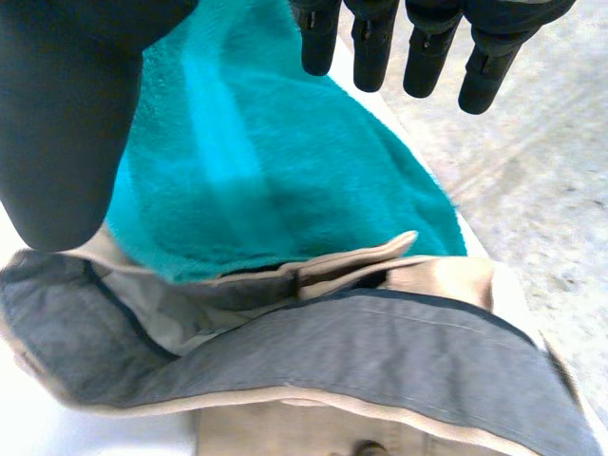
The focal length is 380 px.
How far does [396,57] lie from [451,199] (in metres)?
0.309

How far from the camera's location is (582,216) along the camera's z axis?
536 mm

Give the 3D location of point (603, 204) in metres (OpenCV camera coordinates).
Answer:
(0.425, -0.028, 0.520)

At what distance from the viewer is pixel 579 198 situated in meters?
0.540

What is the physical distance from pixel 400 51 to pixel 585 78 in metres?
0.325

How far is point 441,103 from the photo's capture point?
0.682 m

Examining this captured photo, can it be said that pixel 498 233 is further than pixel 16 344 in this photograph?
Yes

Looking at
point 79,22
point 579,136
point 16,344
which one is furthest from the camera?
point 579,136

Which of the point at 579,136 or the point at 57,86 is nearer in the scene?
the point at 57,86

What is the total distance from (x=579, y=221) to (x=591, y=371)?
8.45 inches

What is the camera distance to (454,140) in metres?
0.665

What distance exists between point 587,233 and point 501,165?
0.519 feet

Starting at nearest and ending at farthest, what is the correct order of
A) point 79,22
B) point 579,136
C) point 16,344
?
point 79,22 < point 16,344 < point 579,136

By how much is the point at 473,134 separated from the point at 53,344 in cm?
66.5

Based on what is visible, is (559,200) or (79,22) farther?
(559,200)

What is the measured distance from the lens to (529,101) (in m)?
0.583

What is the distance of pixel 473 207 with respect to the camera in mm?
643

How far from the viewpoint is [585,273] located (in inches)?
20.99

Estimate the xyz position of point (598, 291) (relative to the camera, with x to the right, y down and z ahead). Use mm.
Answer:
(420, 94, 524)

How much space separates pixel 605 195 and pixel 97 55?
651 millimetres

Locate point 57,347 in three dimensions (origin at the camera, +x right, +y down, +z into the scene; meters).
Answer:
(-0.101, 0.051, 0.154)

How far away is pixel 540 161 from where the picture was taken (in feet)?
1.879

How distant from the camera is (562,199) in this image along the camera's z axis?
55.2 centimetres
